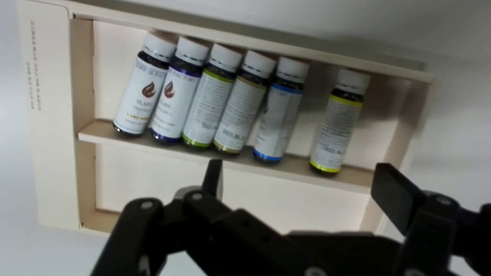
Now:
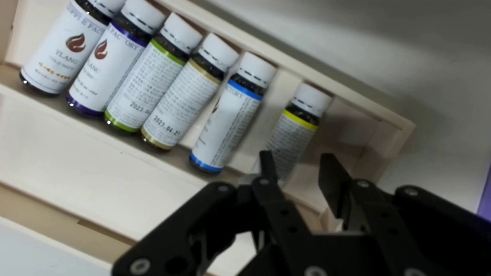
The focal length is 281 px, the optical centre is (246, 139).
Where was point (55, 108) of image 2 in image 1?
[144, 144]
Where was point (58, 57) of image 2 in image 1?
[139, 105]
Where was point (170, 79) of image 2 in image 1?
[226, 96]
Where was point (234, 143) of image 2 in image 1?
[288, 134]
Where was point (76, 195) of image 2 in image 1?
hidden
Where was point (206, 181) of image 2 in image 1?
[275, 170]
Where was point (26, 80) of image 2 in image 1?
[119, 129]
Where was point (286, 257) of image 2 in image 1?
on the gripper
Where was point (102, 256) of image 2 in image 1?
hidden
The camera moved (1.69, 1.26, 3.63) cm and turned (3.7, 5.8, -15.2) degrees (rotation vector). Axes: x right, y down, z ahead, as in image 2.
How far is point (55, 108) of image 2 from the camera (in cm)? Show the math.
Same point in image 1: (144, 144)
Lens distortion: small
Corrected for the turn = (144, 144) rotated by (-3.7, -5.8, 15.2) degrees = (111, 131)
Parallax in x = 111 − 55 = 56 px
Pixels from centre = 111 − 246 = -135 px
Depth = (focal length × move right − pixels from centre × move ahead) / parallax = (281 × 1.69 − (-135) × 3.63) / 56 = (474.89 − (-490.05)) / 56 = 964.94 / 56 = 17.2 cm
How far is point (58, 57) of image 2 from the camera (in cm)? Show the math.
Same point in image 1: (139, 105)
Lens distortion: small
Corrected for the turn = (139, 105) rotated by (-3.7, -5.8, 15.2) degrees = (117, 90)
Parallax in x = 117 − 58 = 59 px
Pixels from centre = 117 − 246 = -129 px
Depth = (focal length × move right − pixels from centre × move ahead) / parallax = (281 × 1.69 − (-129) × 3.63) / 59 = (474.89 − (-468.27)) / 59 = 943.16 / 59 = 16.0 cm
